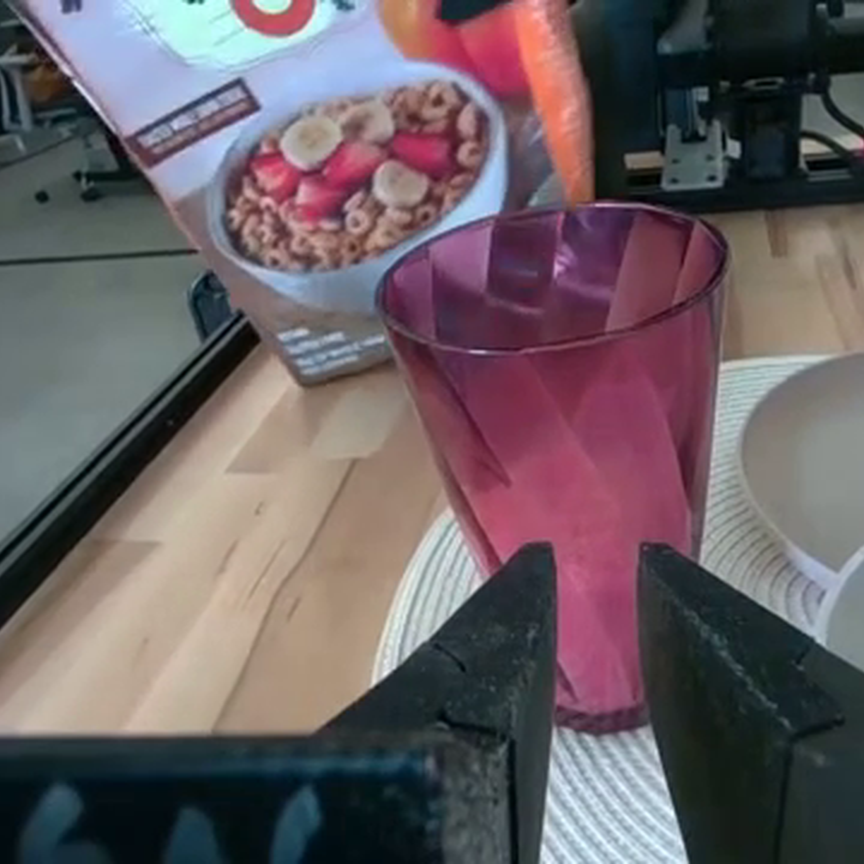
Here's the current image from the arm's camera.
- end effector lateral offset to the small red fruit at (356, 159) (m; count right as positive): -0.104
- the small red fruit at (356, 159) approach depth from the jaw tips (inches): 14.0
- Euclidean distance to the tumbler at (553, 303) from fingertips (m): 0.145
